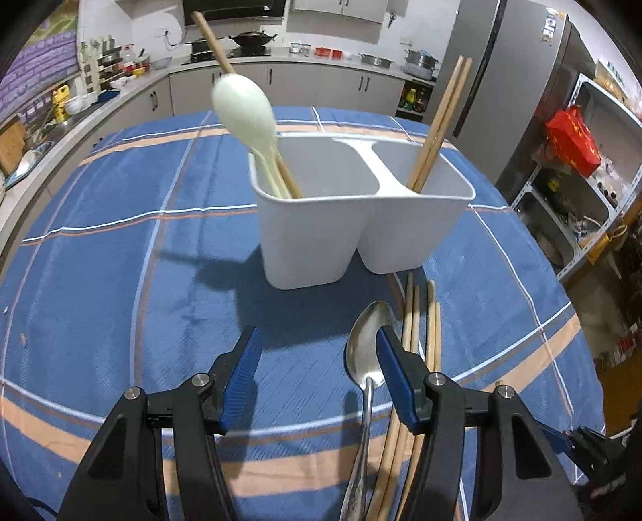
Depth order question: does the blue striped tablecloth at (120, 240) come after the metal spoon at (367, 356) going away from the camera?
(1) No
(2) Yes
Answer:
2
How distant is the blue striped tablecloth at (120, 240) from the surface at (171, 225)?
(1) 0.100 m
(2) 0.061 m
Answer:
2
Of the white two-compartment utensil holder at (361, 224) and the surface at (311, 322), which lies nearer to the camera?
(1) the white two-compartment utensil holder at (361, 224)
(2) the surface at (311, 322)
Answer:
1
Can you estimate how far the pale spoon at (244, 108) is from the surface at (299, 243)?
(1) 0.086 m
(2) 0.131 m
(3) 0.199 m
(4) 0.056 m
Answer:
1
